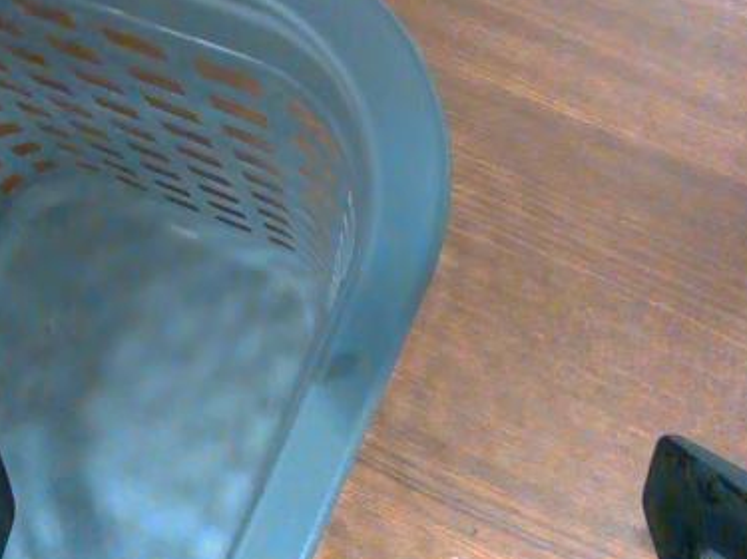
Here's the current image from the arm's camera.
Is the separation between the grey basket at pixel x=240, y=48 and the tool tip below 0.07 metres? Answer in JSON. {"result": false}
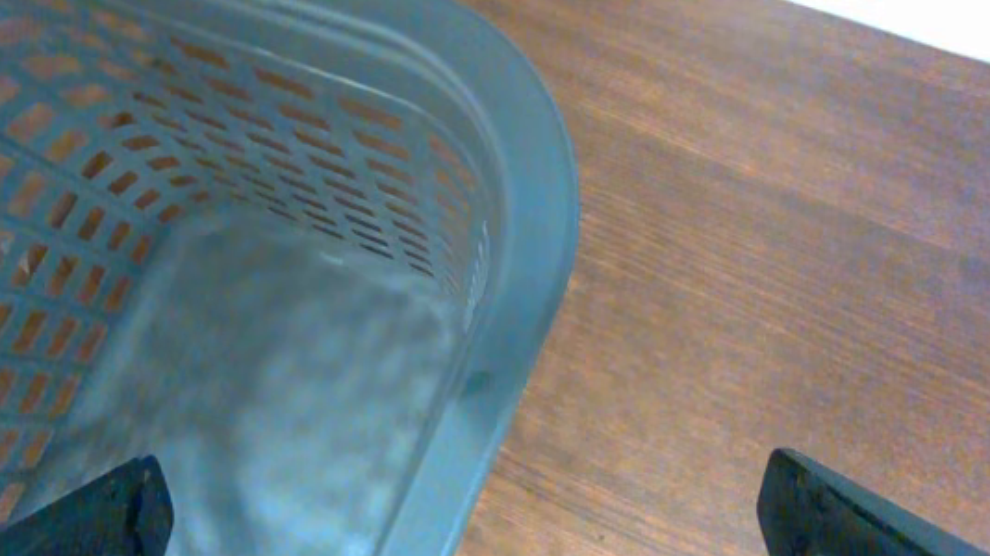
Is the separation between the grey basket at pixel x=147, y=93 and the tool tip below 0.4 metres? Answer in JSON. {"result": true}
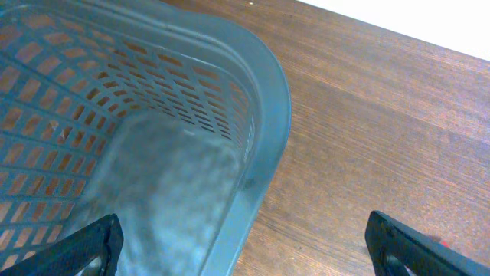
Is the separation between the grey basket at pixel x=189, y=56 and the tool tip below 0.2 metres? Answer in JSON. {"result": true}
